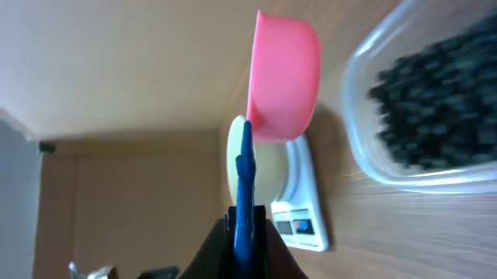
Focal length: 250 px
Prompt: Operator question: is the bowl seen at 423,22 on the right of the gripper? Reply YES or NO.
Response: YES.

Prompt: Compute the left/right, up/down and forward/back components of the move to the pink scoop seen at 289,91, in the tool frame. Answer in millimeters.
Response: Go 21 mm to the right, 41 mm up and 48 mm forward.

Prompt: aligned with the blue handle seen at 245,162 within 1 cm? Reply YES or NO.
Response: NO.

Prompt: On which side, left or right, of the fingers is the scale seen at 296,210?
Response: From what I can see, right.

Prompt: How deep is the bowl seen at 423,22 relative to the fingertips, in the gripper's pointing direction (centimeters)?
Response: About 11.3 cm along the axis.

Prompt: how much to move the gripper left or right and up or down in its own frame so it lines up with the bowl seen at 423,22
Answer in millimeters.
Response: The alignment correction needed for the bowl seen at 423,22 in the end effector's frame is 118 mm to the right and 73 mm up.

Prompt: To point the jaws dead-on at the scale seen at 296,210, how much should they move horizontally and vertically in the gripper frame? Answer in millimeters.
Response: The sideways and vertical offset from the gripper's axis to the scale seen at 296,210 is 81 mm to the right and 207 mm down.

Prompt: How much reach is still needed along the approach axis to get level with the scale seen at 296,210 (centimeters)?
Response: Approx. 25.6 cm.

